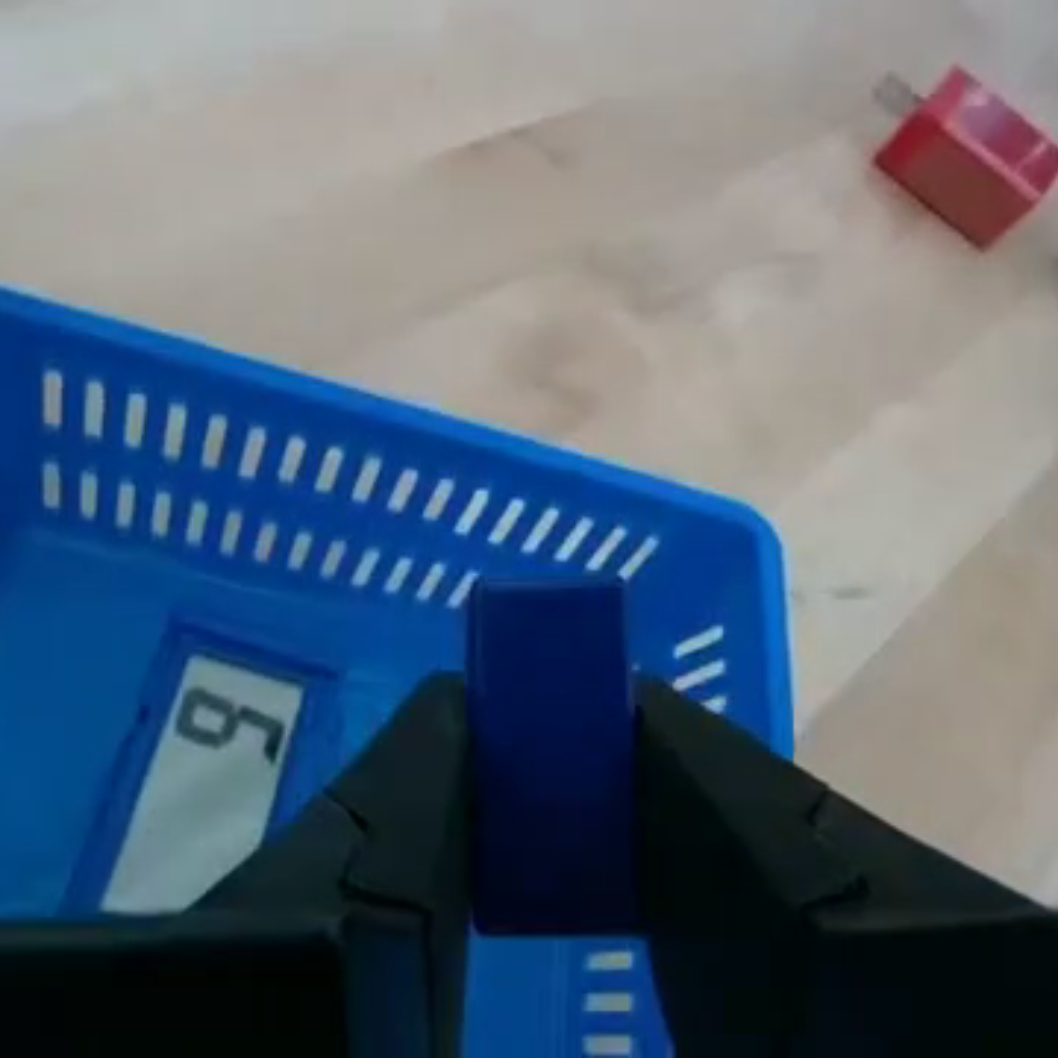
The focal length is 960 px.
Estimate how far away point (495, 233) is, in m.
0.274
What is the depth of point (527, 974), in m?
0.183
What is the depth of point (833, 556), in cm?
25.9
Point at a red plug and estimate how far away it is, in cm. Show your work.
Location: (965, 157)
Edges: (920, 201), (1001, 100)
Apparent size = √((1001 − 920)² + (201 − 100)²) = 129 px
Physical size ≈ 4.7 cm
Distance from the camera = focal length × physical size ÷ apparent size = 960 × 4.7 ÷ 129 = 35.0 cm
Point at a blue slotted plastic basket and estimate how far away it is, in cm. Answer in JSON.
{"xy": [119, 504], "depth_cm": 19.7}
